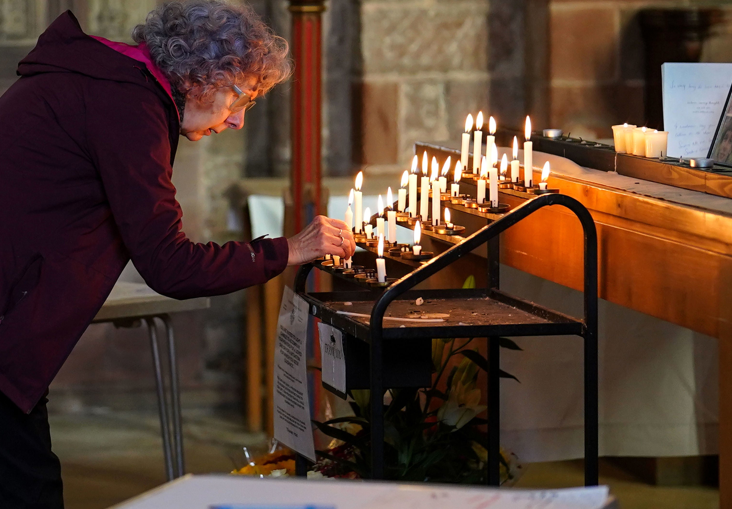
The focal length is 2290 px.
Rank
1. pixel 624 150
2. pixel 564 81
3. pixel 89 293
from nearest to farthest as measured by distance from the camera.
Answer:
1. pixel 89 293
2. pixel 624 150
3. pixel 564 81

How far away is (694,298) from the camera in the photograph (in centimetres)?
384

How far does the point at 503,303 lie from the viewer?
4.54 meters

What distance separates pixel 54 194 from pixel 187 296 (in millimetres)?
295

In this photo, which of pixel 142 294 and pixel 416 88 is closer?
pixel 142 294

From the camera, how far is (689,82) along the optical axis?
4.64 metres

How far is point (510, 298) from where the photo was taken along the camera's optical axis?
180 inches

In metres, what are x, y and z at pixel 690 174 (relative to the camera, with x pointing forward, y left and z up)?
(4.25, -0.60, 0.15)

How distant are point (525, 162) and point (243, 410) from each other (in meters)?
5.22

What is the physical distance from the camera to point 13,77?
8.95 metres

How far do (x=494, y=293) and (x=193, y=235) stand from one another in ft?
14.9

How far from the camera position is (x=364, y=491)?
2.42 m

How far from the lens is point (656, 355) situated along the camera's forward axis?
263 inches

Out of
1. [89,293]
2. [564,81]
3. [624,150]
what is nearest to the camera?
[89,293]

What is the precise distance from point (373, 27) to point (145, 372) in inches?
66.0

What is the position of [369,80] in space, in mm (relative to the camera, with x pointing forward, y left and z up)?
(9124, -12, 693)

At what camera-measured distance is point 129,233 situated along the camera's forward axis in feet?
12.7

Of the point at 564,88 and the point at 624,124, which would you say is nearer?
the point at 624,124

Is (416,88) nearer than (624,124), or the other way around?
(624,124)

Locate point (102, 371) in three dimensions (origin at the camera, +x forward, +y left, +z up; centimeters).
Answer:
(921, 106, -47)

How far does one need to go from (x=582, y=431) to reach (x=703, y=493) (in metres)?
0.96

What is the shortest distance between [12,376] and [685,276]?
3.81ft

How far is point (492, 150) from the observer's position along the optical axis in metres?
4.55
